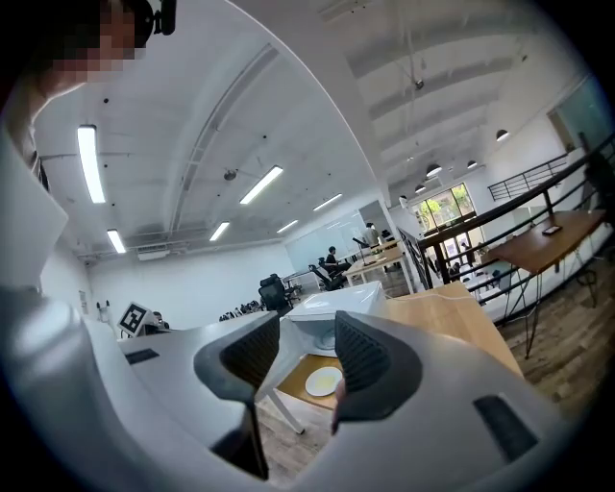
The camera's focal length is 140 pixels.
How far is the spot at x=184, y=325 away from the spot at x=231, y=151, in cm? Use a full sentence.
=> From the spot at x=184, y=325 to the spot at x=231, y=151 it is 492.4 cm.
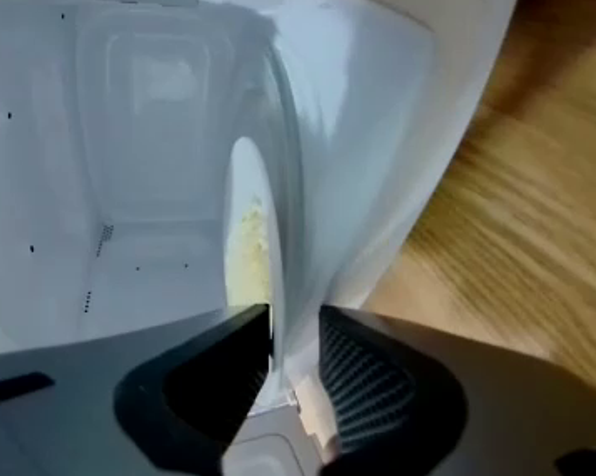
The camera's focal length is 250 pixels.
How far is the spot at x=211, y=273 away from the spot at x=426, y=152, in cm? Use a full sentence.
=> From the spot at x=211, y=273 to the spot at x=426, y=152 it is 29.8 cm.
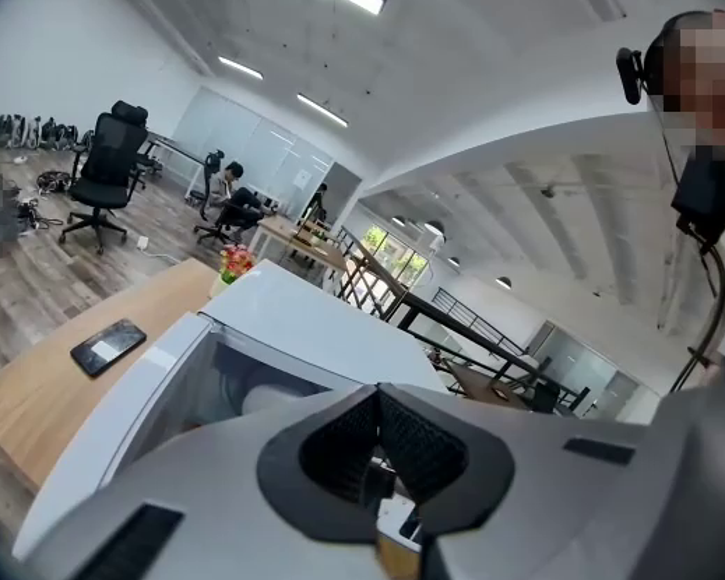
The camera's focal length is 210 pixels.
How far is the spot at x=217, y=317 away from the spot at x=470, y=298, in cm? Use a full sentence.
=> From the spot at x=217, y=317 to the spot at x=470, y=298 it is 669.7 cm.
